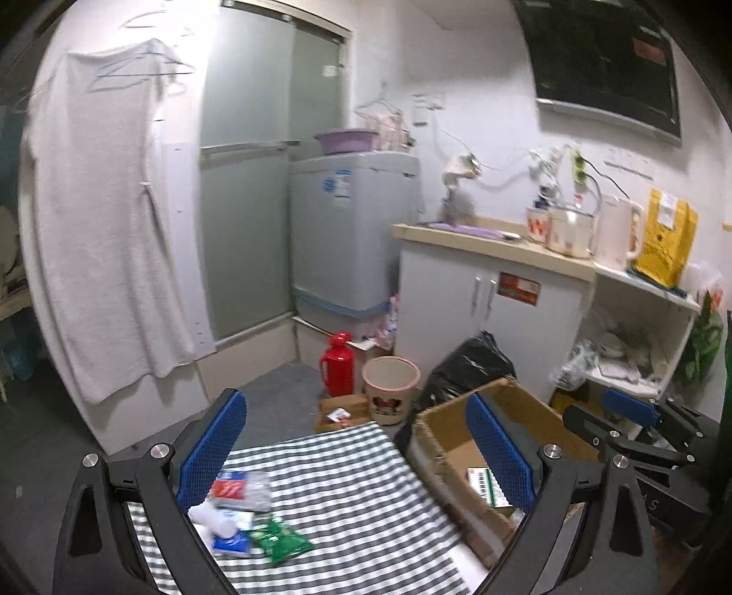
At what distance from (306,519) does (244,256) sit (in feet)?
3.712

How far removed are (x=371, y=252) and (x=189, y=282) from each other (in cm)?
76.1

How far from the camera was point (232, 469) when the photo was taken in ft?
1.271

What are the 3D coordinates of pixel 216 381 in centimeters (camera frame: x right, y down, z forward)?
(-67.7, 32.8, 123.5)

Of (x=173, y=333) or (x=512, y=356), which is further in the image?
(x=173, y=333)

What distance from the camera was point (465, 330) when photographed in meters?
0.985

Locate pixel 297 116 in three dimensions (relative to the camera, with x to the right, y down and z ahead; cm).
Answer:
(-29.6, -101.0, 116.5)

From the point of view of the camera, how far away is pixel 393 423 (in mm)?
1117

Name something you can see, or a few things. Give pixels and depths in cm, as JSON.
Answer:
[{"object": "checked cloth", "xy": [347, 485], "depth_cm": 38.4}]

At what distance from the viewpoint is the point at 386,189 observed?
105.0 cm

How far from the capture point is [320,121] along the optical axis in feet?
4.205

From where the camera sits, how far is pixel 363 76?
4.102 ft

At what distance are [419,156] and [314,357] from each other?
1197 mm

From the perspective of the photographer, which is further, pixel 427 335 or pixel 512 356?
pixel 427 335

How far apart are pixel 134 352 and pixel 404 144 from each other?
1.562 metres

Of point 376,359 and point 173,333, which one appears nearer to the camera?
point 173,333

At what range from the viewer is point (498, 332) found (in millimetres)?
896

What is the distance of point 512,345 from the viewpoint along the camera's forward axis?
0.871 meters
